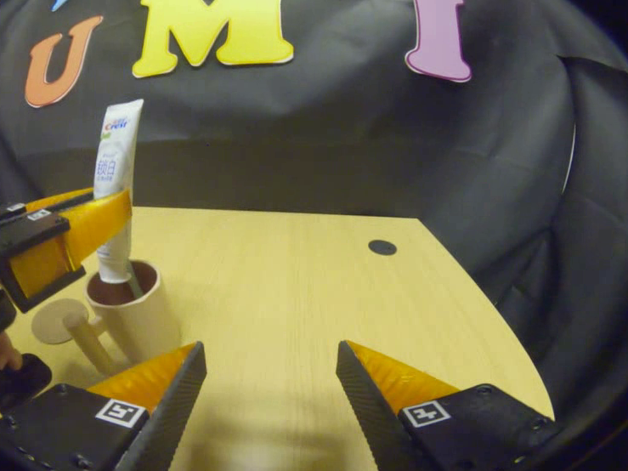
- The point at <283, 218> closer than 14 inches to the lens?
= No.
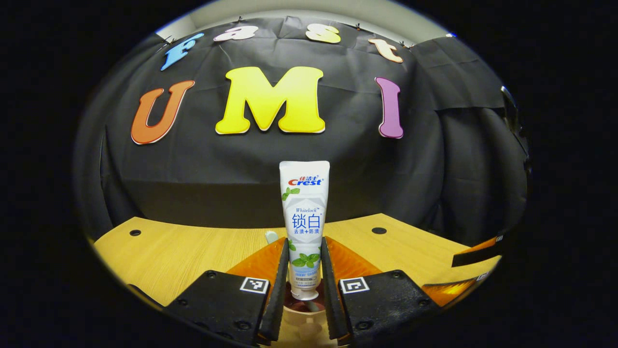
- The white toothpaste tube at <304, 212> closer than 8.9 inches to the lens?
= Yes.
